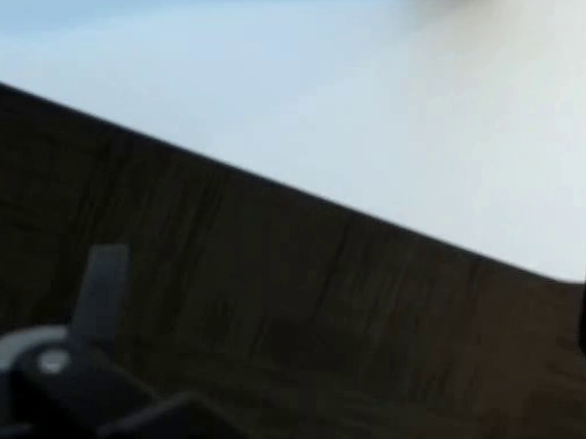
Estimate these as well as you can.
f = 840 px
Query: I want to know how far the surface at (282, 412) is from the camera.
Result: Around 1082 millimeters.
Query: I'd like the distance from the camera to the surface at (306, 249).
Result: Around 1031 millimeters.
Query: Say which is nearer to the lens: the surface at (491, 84) or the surface at (133, 431).
Result: The surface at (133, 431).
Query: Work out how far the surface at (474, 147) is from the camera's viewpoint.
Result: Around 335 millimeters.
Query: Tell me the distance from the viewpoint to the surface at (335, 321).
Result: Around 1072 millimeters.
Query: The surface at (306, 249) from the surface at (491, 84), distance?
Result: Around 709 millimeters.
Query: How far does the camera sit from the surface at (329, 122)?
Result: Around 313 millimeters.
